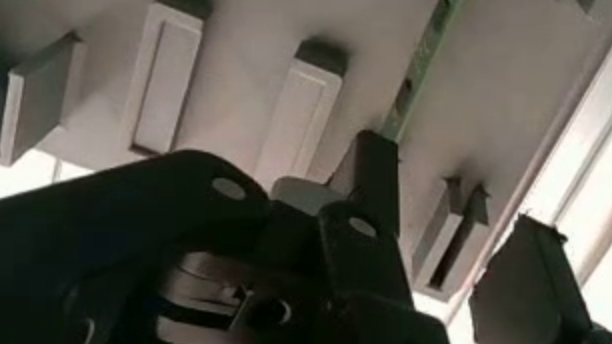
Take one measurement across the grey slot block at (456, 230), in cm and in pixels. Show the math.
Physical size ≈ 4.2 cm
Opposite edges: (430, 292), (476, 186)
Size in the image = sqrt((476 - 430)^2 + (292 - 186)^2) = 116 px
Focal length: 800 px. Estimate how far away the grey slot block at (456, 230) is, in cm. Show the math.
Depth = focal length * physical size / size in the image = 800 * 4.2 / 116 = 29.0 cm
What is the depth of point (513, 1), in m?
0.26
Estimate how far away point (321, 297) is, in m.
0.11
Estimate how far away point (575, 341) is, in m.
0.13
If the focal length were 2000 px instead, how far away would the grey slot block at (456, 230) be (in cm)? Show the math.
Depth = focal length * physical size / size in the image = 2000 * 4.2 / 116 = 72.4 cm
